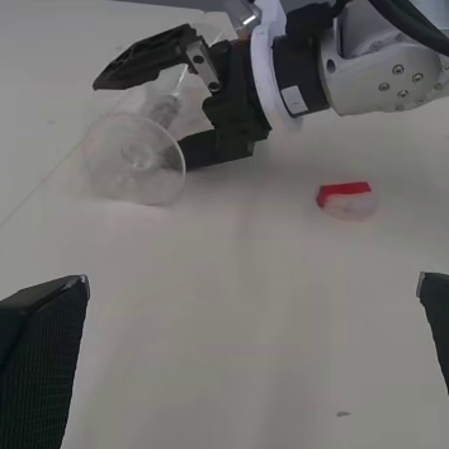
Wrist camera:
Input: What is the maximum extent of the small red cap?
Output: Judging from the image, the small red cap is about 4.3 cm long.
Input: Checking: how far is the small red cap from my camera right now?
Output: The small red cap is at a depth of 34.4 cm.
